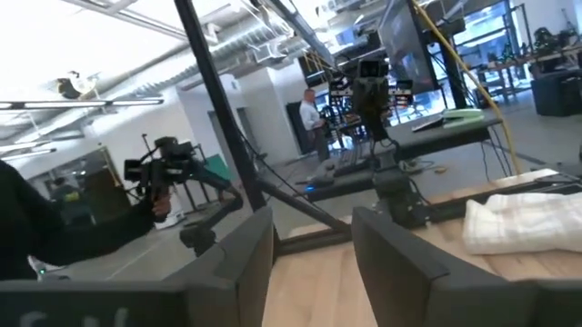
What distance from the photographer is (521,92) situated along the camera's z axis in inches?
172.32

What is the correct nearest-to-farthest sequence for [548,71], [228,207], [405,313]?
1. [405,313]
2. [228,207]
3. [548,71]

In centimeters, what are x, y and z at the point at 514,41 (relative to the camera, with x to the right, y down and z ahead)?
(329.5, -181.2, 425.9)

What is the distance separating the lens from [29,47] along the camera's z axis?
3.269 m

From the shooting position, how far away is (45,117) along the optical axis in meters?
4.921

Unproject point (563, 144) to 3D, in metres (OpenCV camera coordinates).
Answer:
(2.791, -0.207, 2.964)

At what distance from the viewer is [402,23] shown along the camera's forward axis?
3.379 ft

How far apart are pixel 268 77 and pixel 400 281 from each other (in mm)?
5655

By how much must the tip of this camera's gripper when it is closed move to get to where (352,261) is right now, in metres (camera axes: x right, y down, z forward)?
(0.138, 0.206, 0.579)

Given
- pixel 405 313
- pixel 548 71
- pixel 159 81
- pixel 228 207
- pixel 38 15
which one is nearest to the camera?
pixel 405 313

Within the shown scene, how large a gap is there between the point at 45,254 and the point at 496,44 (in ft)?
18.307

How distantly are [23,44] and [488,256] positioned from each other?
4475 mm

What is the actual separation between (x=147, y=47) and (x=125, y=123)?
1516mm

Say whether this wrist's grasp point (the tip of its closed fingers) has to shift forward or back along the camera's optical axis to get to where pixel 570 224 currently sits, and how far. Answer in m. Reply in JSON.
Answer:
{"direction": "forward", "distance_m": 0.355}

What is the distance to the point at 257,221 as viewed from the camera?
9.0 cm

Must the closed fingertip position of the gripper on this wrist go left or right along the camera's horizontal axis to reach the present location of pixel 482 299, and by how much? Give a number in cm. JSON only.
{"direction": "right", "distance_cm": 2.0}

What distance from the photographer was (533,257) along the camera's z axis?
1.621 feet

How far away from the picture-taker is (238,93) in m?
5.470

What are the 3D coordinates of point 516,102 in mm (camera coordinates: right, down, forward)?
(3464, -958, 4425)

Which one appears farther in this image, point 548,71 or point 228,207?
point 548,71

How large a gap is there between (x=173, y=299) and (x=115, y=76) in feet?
18.743

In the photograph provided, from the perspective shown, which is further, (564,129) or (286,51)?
(286,51)

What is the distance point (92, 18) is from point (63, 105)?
1742 mm

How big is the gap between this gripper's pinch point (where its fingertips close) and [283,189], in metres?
0.743

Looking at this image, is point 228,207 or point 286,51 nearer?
point 228,207

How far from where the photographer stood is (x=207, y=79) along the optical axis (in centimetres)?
77.1

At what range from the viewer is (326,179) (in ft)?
3.910
